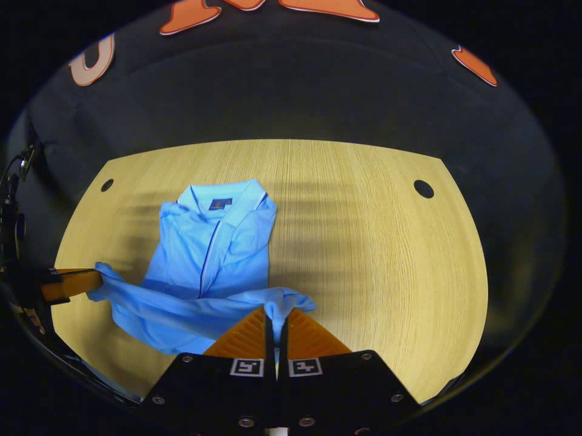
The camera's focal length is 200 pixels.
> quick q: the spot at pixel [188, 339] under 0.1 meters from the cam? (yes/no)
No
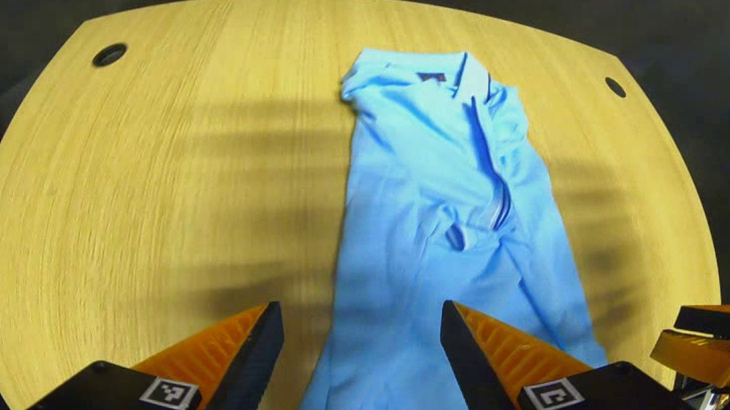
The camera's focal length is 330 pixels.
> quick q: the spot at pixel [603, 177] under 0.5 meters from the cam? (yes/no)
Yes
